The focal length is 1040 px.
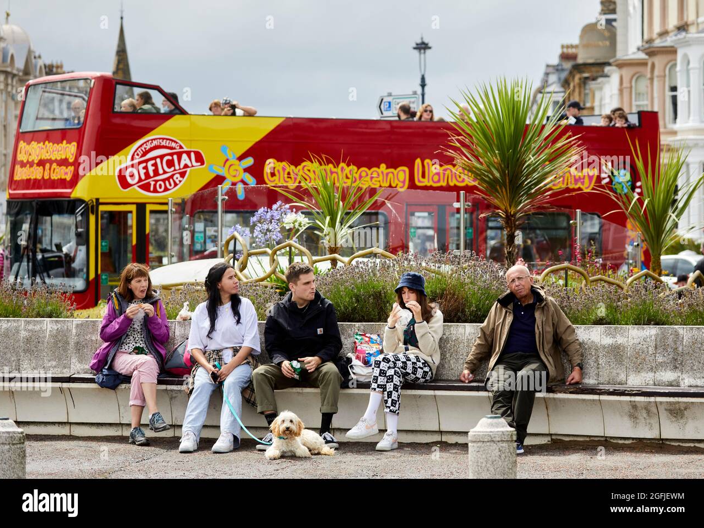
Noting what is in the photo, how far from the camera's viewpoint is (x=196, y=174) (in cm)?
1644

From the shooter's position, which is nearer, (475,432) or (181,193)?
(475,432)

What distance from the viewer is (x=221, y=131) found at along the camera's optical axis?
16.6 meters

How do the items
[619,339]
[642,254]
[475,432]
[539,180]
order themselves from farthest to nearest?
[642,254] > [539,180] > [619,339] > [475,432]

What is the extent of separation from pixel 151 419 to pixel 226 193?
19.6ft

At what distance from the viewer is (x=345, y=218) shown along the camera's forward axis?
476 inches

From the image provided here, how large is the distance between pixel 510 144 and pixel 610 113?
8437 mm

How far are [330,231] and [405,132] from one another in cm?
588

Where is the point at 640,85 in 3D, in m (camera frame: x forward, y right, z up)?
(41.67, 11.55, 7.15)

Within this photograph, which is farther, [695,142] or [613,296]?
[695,142]

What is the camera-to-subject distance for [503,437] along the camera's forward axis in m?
5.32

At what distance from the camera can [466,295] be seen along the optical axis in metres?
8.99

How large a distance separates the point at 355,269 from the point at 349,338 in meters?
1.05

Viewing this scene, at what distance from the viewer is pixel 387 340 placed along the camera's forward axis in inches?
317

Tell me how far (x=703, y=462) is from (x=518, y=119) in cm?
406

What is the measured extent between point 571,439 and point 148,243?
10059mm

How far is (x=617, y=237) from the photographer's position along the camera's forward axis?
47.5 feet

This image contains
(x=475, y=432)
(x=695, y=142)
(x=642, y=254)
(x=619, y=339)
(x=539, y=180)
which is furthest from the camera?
(x=695, y=142)

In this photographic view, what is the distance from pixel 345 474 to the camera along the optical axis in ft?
22.6

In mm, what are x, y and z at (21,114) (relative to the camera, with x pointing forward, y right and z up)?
(17054, -5402, 2453)

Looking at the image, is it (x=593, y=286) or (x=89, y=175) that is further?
(x=89, y=175)

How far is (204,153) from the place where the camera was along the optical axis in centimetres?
1646

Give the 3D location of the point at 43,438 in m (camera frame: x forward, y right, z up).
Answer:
(8.57, -2.54, -1.43)
